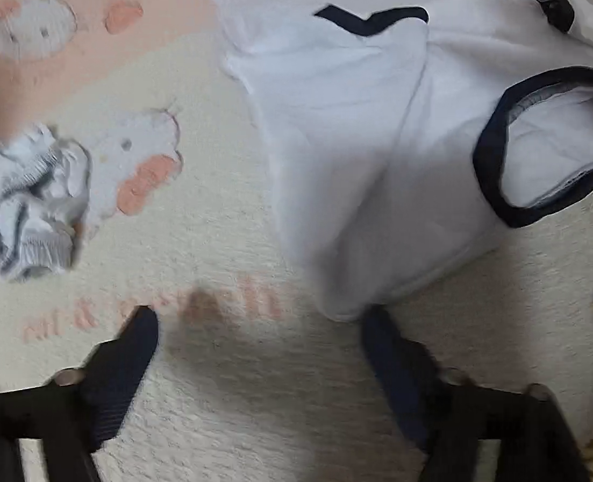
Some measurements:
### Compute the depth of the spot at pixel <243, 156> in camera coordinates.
~17.5 cm.

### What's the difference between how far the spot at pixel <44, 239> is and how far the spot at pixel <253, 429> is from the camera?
~5.2 cm.

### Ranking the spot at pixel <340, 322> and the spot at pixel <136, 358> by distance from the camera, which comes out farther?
The spot at pixel <340, 322>.

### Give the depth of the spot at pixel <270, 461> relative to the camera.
~10.7 cm.

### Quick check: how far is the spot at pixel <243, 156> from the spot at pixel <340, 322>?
~10.4 cm.

